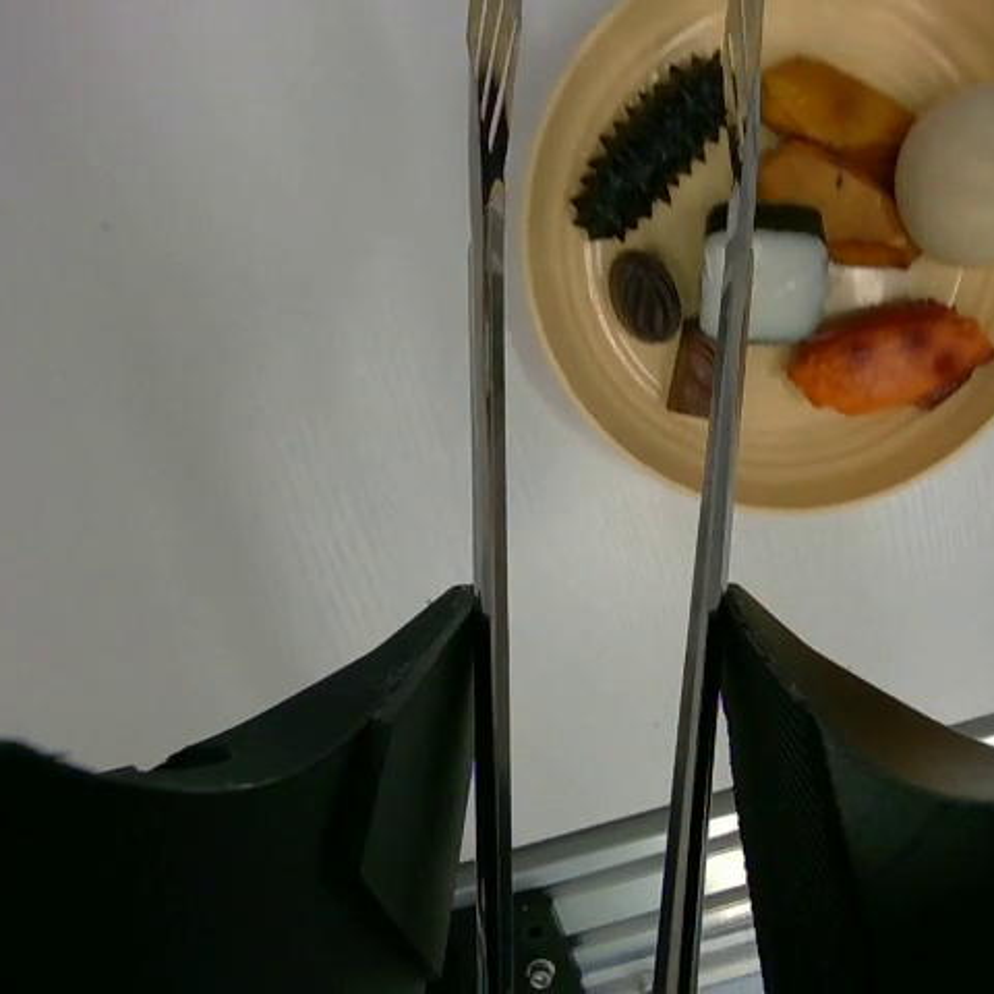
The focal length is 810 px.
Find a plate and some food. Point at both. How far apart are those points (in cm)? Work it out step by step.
Plate: pixel (918, 50), depth ≈ 28.5 cm
Food: pixel (885, 357), depth ≈ 29.7 cm
Difference across the image ≈ 10.8 cm
Depth difference = 29.7 − 28.5 = 1.2 cm
Straight-line distance = √(difference across the image² + depth difference²) = √(10.8² + 1.2²) = 10.9 cm
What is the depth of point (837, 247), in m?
0.294
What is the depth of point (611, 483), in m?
0.330
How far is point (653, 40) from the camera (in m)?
0.279
